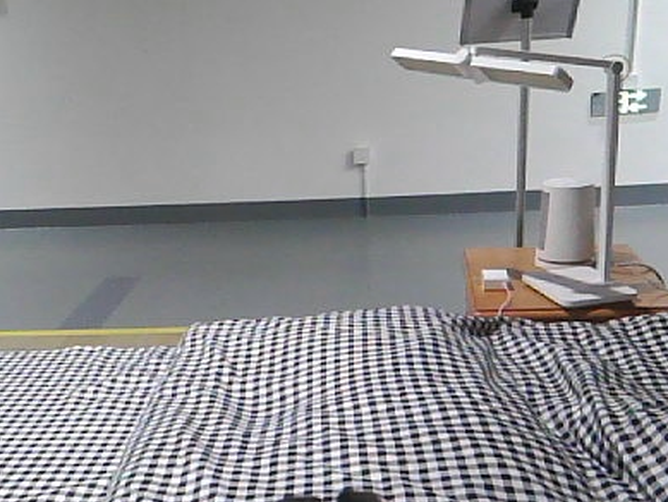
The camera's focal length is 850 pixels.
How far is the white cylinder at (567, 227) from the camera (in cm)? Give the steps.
Physical size ~ 18.5 cm
Edges: (566, 264), (569, 179)
Size in the image = sqrt((569 - 566)**2 + (264 - 179)**2) = 85 px
Depth = focal length * physical size / size in the image = 850 * 18.5 / 85 = 185.0 cm
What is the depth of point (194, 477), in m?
0.952
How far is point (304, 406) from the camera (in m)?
1.133
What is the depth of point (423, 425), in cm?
101.0
